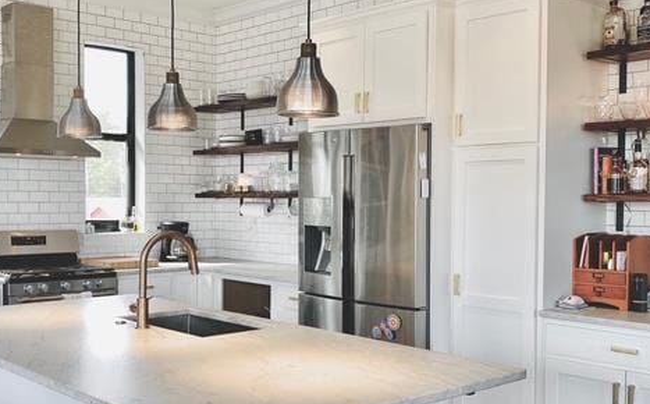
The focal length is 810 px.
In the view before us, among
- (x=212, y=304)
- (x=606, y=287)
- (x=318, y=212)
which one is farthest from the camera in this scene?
(x=212, y=304)

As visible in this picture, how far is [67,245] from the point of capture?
5.89m

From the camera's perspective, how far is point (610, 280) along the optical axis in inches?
153

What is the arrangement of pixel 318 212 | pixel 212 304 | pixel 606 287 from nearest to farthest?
pixel 606 287 → pixel 318 212 → pixel 212 304

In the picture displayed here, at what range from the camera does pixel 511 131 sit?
13.2 ft

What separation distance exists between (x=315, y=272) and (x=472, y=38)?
1.63 meters

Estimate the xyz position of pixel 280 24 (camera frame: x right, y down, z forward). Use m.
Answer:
(-0.35, -1.37, 6.30)

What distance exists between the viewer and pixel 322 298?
15.6ft

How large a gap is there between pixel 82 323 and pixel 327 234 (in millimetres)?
1804

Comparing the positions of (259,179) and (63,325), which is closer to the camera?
(63,325)

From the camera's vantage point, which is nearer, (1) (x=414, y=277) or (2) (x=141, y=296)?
(2) (x=141, y=296)

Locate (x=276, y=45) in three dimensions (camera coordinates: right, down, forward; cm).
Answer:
(-38, -122, 633)

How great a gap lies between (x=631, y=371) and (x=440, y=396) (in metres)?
1.69

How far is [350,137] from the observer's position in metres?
4.61

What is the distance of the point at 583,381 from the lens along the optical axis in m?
3.72

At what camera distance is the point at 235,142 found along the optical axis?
6.29 meters

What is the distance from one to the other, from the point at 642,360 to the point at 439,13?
1.99m

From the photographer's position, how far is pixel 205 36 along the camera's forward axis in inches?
271

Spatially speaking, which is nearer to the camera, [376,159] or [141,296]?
[141,296]

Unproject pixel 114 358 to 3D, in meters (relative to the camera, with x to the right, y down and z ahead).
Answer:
(-0.69, 0.51, 2.63)

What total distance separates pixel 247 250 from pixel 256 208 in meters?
0.49

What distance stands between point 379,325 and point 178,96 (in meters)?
1.73

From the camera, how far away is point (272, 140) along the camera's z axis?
6036 mm
